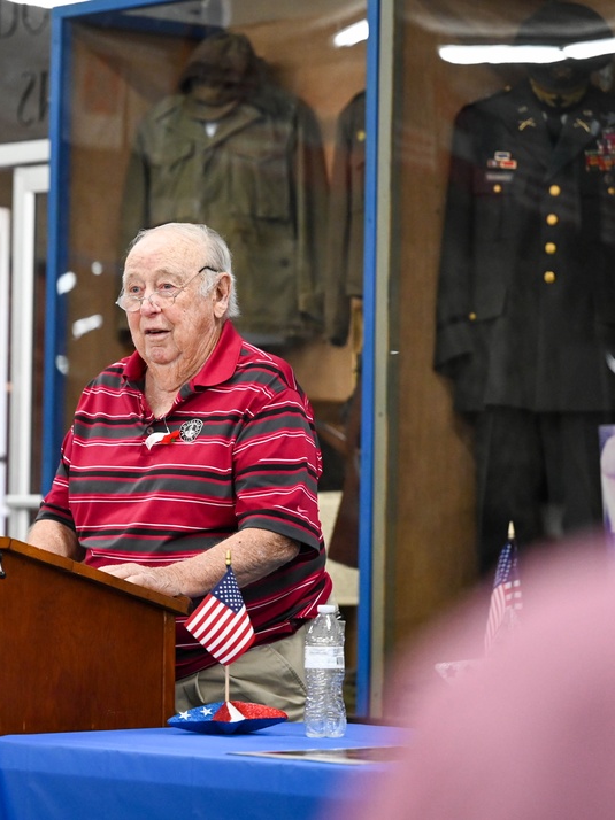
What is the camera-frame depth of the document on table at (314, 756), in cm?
398.9
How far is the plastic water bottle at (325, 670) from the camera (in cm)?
462.8
